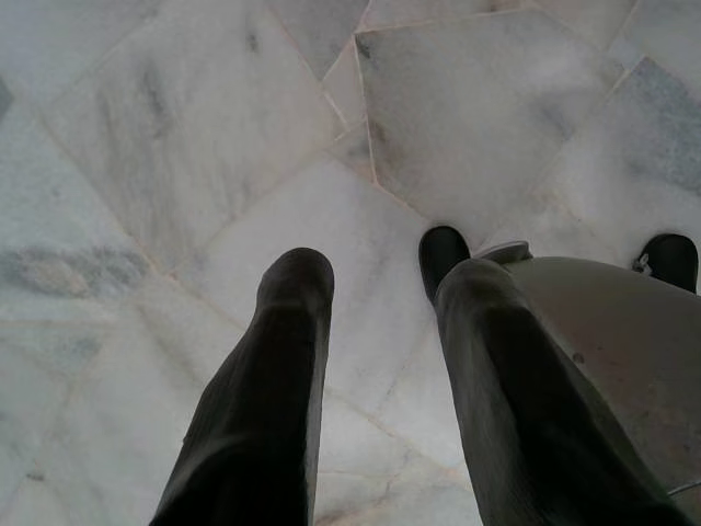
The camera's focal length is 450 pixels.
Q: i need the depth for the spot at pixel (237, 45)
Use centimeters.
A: approximately 64 cm
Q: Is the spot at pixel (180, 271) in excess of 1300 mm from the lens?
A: no
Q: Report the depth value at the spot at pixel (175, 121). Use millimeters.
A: approximately 658 mm
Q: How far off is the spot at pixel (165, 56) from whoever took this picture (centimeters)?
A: approximately 65 cm
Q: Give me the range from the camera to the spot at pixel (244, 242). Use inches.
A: approximately 26 in
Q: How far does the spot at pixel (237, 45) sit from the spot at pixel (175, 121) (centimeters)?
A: approximately 14 cm
